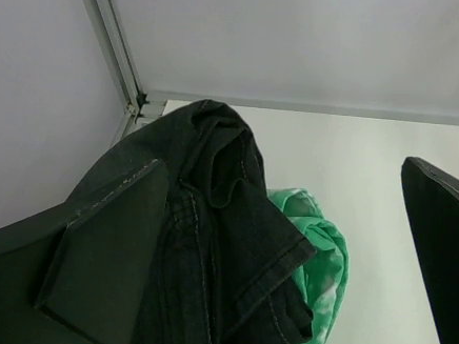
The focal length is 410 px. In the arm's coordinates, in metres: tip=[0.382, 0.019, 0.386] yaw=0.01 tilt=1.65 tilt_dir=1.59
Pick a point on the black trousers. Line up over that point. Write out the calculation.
Black trousers: at (224, 305)
Spot straight below the gripper: (274, 335)
Offset right in the image ~ -0.037 m
Offset up in the image ~ 0.018 m
Image right, in the arm's axes = (cos(yaw), sin(yaw)) = (cos(0.01), sin(0.01)) = (1.000, 0.010)
Image up, in the arm's axes = (-sin(yaw), cos(yaw)) = (-0.010, 1.000)
Move = offset right * image right + offset up * image up = -0.037 * (1.000, 0.010) + 0.018 * (-0.010, 1.000) = (-0.037, 0.018) m
New position = tip + move = (0.382, 0.019) + (-0.037, 0.018) = (0.345, 0.037) m
Length of the move = sqrt((-0.037)**2 + 0.018**2) = 0.041 m
Lined up before moving (within 0.02 m)? 0.041 >= 0.02, so no
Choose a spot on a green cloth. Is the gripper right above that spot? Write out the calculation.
Green cloth: at (320, 279)
Spot straight below the gripper: (274, 335)
Offset right in the image ~ 0.038 m
Offset up in the image ~ 0.053 m
Image right, in the arm's axes = (cos(yaw), sin(yaw)) = (cos(0.01), sin(0.01)) = (1.000, 0.010)
Image up, in the arm's axes = (-sin(yaw), cos(yaw)) = (-0.010, 1.000)
Move = offset right * image right + offset up * image up = 0.038 * (1.000, 0.010) + 0.053 * (-0.010, 1.000) = (0.037, 0.053) m
New position = tip + move = (0.382, 0.019) + (0.037, 0.053) = (0.419, 0.072) m
Length of the move = sqrt(0.037**2 + 0.053**2) = 0.065 m
Lined up (within 0.02 m)? 0.065 >= 0.02, so no
